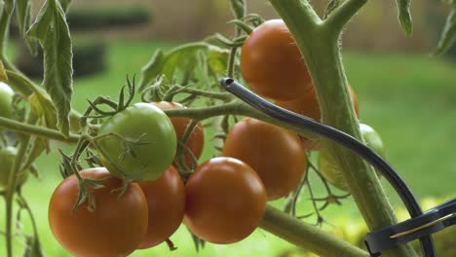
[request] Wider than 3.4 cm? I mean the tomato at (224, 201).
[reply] yep
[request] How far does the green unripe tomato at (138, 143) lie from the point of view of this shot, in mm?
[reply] ~731 mm
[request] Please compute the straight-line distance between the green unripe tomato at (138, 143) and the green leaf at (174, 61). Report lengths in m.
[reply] ~0.244 m
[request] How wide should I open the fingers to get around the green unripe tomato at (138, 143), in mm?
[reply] ~50 mm
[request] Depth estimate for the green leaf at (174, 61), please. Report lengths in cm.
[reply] ~96.6 cm
